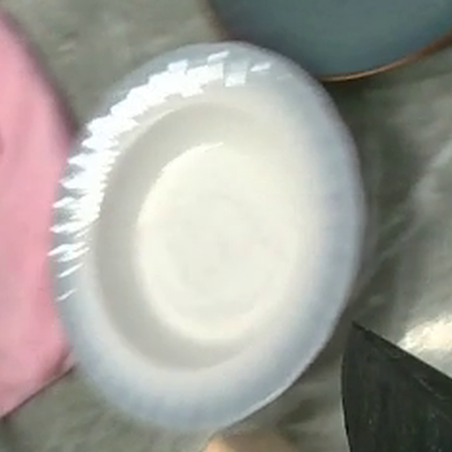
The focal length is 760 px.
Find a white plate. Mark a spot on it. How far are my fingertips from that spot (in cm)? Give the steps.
Where the fingertips would meet: pixel (118, 346), depth ≈ 14.9 cm
White plate: pixel (210, 208), depth ≈ 42.5 cm
Forward = object depth - fingertip depth = 42.5 - 14.9 = 27.6 cm
Right of the fingertips ≈ 4.2 cm
Down from the fingertips ≈ -4.3 cm
Total distance = sqrt(forward^2 + right^2 + down^2) = sqrt(27.6^2 + 4.2^2 + (-4.3)^2) = 28.2 cm
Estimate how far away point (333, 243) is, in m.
0.345
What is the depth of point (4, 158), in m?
0.548
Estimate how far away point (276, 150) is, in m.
0.377
